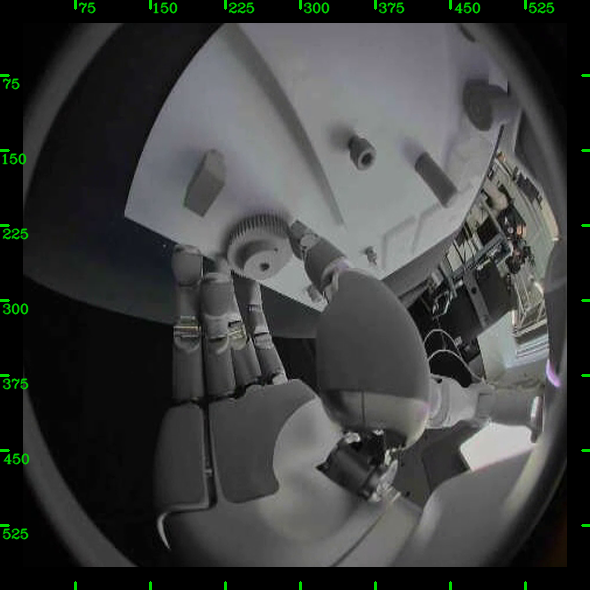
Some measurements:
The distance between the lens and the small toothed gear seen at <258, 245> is 11 centimeters.
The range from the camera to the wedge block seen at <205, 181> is 5 centimeters.
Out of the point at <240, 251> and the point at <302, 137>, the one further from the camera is the point at <240, 251>.
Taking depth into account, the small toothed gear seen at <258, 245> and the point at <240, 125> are 7 centimeters apart.
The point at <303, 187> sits 10 centimeters from the camera.
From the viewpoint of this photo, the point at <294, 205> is 11 centimeters away.
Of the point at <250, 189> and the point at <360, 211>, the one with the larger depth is the point at <360, 211>.
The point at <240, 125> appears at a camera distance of 6 centimeters.
